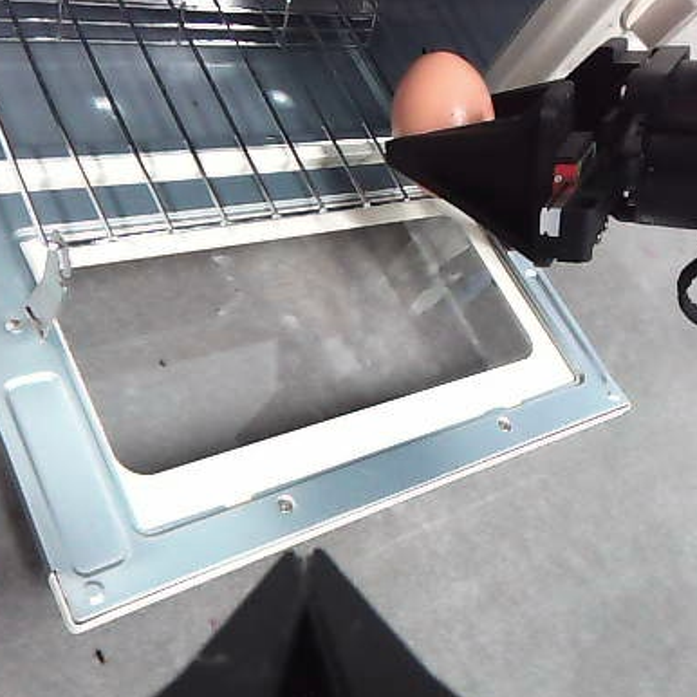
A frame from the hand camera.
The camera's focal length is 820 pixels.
Q: Checking: how far is the egg at 441,92 from my camera right now (metres)? Answer in JSON.
A: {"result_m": 0.370}
Q: Checking: how far is the door at 78,464 from my camera right now (metres)? Answer in JSON.
A: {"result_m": 0.273}
Q: how wide is the egg at 441,92, more than 0.02 m? Answer in JSON.
A: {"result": true}
